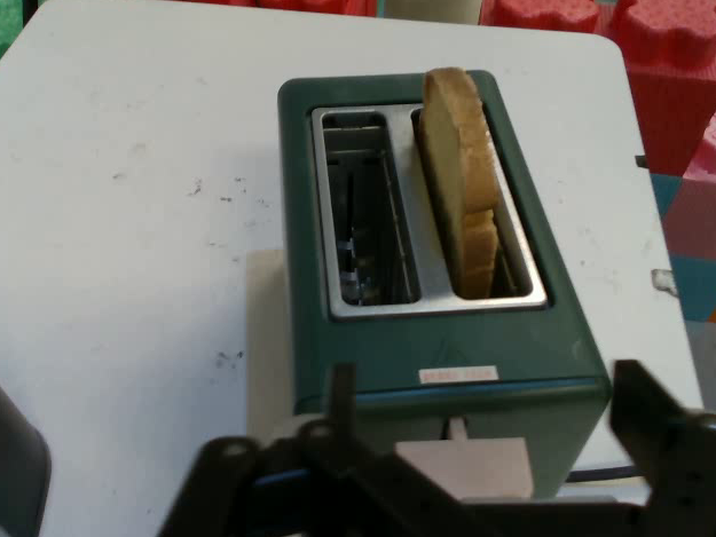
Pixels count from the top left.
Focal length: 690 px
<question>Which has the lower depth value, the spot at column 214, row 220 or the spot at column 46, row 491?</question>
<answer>The spot at column 46, row 491</answer>
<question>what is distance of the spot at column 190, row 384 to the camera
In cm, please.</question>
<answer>46 centimeters</answer>
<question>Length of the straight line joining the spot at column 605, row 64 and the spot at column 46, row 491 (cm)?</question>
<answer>61 centimeters</answer>
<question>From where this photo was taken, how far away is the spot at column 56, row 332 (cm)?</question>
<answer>48 centimeters</answer>
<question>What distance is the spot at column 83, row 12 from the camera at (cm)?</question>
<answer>74 centimeters</answer>
